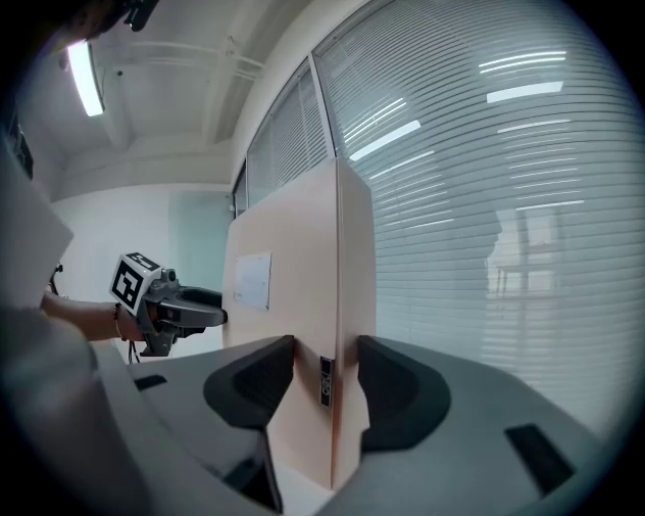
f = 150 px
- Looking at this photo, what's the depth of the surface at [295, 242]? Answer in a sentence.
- In this image, the depth of the surface at [295, 242] is roughly 11.0 centimeters.
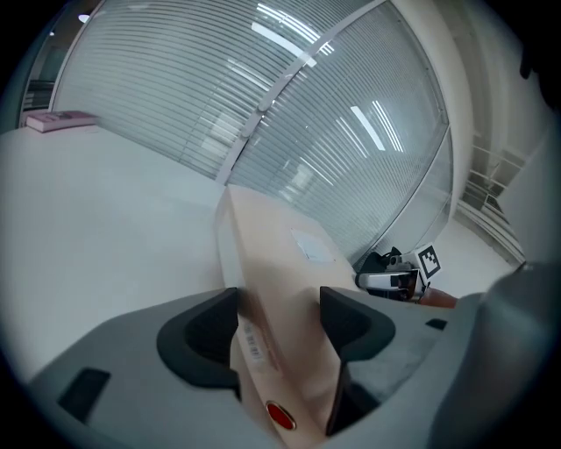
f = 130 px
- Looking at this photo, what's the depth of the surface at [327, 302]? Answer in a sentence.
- In this image, the depth of the surface at [327, 302] is roughly 7.9 centimeters.
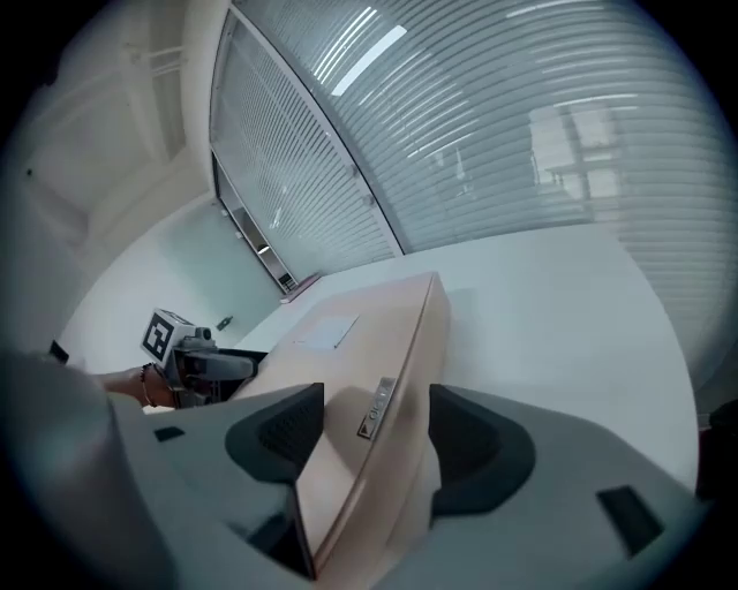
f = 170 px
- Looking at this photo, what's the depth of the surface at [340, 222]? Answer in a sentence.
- In this image, the depth of the surface at [340, 222] is roughly 63.7 centimeters.
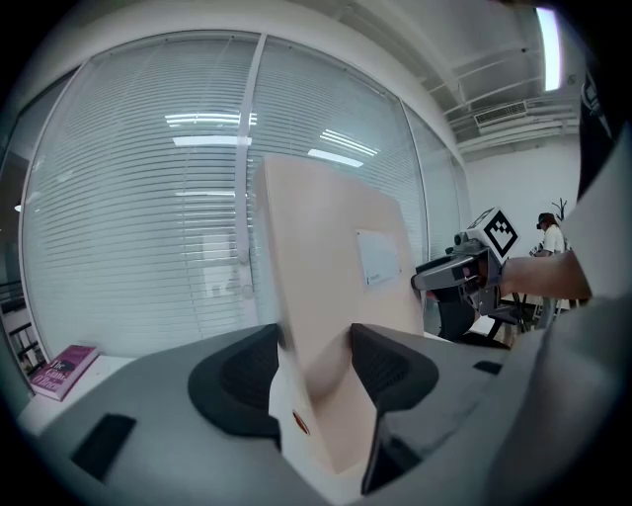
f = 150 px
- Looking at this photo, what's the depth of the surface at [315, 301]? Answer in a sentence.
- In this image, the depth of the surface at [315, 301] is roughly 9.5 centimeters.
